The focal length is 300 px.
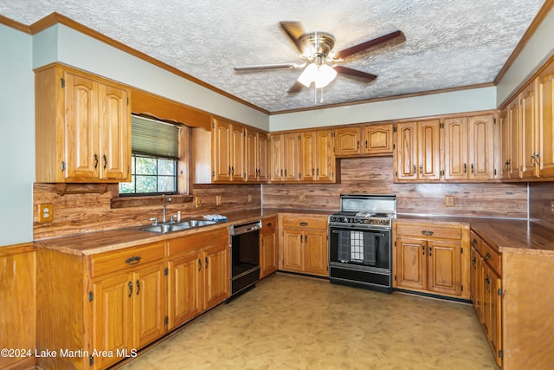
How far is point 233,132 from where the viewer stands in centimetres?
401

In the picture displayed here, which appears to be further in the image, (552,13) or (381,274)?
(381,274)

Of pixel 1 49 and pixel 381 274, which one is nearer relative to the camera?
pixel 1 49

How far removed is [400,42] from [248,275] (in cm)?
294

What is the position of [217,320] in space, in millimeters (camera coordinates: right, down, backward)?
(-588, 1340, -2984)

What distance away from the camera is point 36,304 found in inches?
89.2

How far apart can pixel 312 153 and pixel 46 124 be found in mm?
3210

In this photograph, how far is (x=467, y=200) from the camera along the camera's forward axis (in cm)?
383

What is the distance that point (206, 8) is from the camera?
198 cm

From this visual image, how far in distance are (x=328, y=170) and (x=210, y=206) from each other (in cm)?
176

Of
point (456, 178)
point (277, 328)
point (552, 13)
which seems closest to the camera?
point (552, 13)

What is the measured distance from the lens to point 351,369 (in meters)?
2.22

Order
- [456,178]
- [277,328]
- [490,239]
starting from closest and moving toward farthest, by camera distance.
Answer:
[490,239] → [277,328] → [456,178]

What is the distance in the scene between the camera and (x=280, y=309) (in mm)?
3236

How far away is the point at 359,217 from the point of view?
389cm

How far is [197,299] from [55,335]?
43.8 inches

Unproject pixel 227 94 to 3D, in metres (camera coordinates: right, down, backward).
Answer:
(-0.63, -1.16, -3.83)

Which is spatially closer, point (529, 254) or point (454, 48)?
point (529, 254)

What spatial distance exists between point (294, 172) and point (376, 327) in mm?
2471

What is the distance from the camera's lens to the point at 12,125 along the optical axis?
2178 mm

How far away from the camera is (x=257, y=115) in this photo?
456cm

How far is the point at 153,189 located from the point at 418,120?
3336 mm

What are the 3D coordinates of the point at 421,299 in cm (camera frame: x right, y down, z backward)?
(169, 134, -352)
